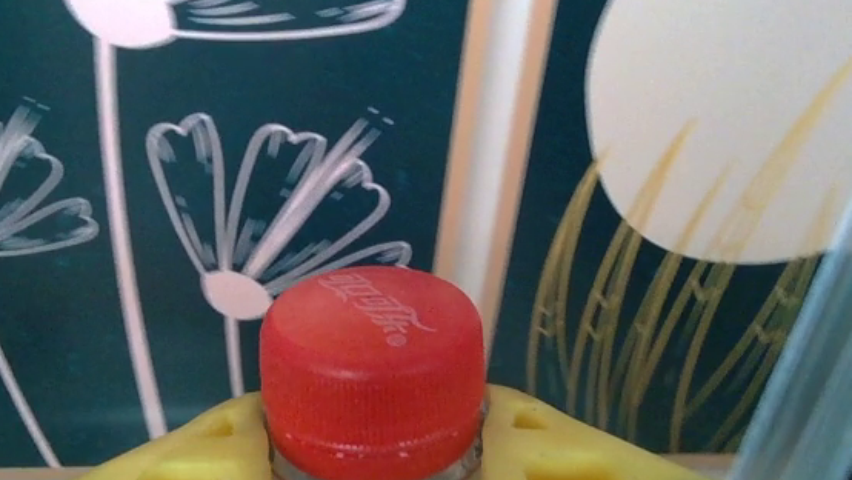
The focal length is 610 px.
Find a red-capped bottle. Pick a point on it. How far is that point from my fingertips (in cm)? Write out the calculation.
Where the fingertips would meet: at (372, 432), depth: about 9.3 cm
Red-capped bottle: at (371, 351), depth: about 7.0 cm
Forward = object depth - fingertip depth = 7.0 - 9.3 = -2.3 cm
Right of the fingertips: about -0.1 cm
Down from the fingertips: about -1.8 cm
Distance = sqrt(forward^2 + right^2 + down^2) = sqrt((-2.3)^2 + (-0.1)^2 + (-1.8)^2) = 2.9 cm
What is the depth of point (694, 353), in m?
0.405
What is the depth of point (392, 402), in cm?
6.7
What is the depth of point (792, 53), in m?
0.323
